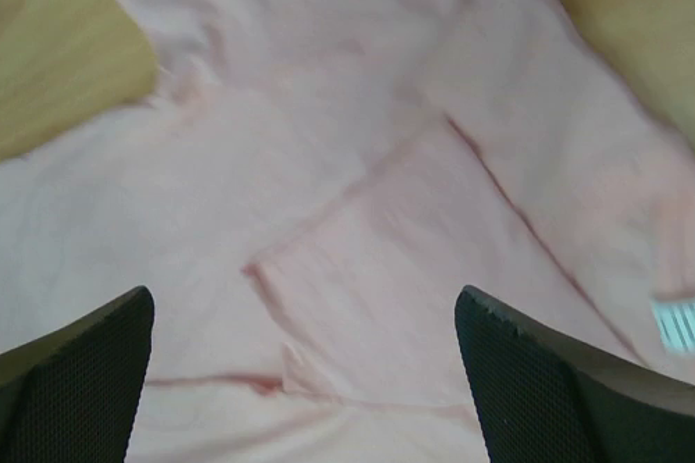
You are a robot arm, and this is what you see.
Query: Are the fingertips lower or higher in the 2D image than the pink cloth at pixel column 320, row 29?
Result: lower
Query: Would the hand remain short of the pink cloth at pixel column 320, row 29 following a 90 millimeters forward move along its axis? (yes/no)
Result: yes
